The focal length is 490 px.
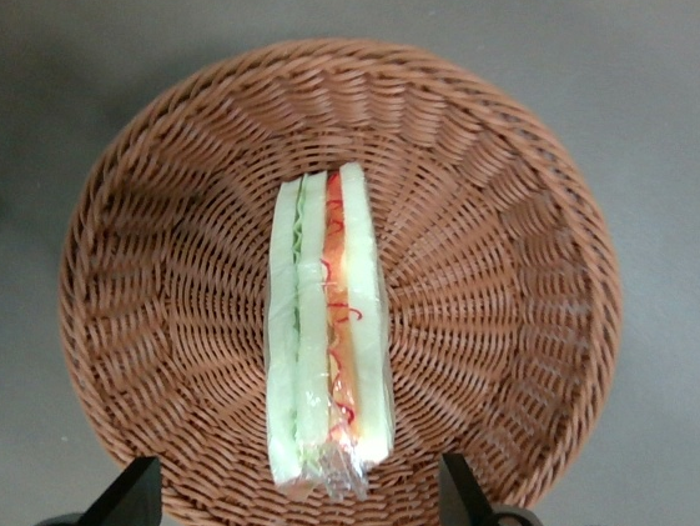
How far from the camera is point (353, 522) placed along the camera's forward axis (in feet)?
0.98

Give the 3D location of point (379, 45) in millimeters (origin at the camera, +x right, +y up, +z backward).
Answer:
(14, 100, -223)

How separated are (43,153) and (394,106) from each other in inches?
8.53

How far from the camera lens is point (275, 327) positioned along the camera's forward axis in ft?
0.72

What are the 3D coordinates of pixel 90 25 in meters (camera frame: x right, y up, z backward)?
(-0.149, 0.136, -0.284)

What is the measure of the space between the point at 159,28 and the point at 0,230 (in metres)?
0.16

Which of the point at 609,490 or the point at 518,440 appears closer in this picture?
the point at 518,440

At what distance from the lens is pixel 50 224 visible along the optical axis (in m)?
0.31

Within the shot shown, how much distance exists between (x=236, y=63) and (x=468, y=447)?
0.26 metres

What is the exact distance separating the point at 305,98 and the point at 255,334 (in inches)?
5.59

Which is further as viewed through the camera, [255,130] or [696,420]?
[696,420]

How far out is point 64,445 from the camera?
0.34 metres

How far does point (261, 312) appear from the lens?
0.967 feet

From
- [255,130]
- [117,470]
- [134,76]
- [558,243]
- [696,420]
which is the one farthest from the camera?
[117,470]

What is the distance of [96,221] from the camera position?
9.78 inches

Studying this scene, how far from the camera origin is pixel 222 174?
28.4cm

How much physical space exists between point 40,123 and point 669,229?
1.270 ft

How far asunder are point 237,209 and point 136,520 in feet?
0.62

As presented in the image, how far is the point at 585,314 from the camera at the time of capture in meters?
0.24

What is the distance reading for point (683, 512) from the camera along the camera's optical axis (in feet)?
1.08

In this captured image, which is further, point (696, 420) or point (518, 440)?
point (696, 420)

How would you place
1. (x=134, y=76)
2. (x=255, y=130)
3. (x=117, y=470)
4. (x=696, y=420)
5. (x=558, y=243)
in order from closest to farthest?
(x=558, y=243)
(x=255, y=130)
(x=134, y=76)
(x=696, y=420)
(x=117, y=470)

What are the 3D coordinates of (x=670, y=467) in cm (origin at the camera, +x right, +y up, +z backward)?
(22.1, -14.1, -32.2)
